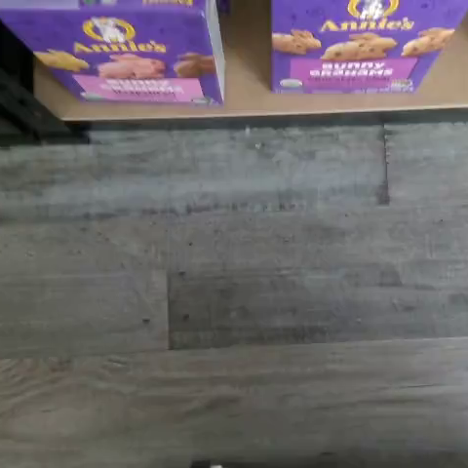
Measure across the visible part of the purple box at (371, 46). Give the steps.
Actual span ≈ 13.4 cm
Edge pixels: (273, 46), (443, 46)
Span in the image = 443 − 273 = 170 px
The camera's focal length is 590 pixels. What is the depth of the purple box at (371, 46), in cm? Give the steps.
Depth = focal length × actual span / span in the image = 590 × 13.4 / 170 = 46.5 cm
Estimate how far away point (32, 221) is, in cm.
63.9
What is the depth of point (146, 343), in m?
0.620
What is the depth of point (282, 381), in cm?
61.2
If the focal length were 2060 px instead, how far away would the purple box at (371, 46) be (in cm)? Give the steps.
Depth = focal length × actual span / span in the image = 2060 × 13.4 / 170 = 162.4 cm
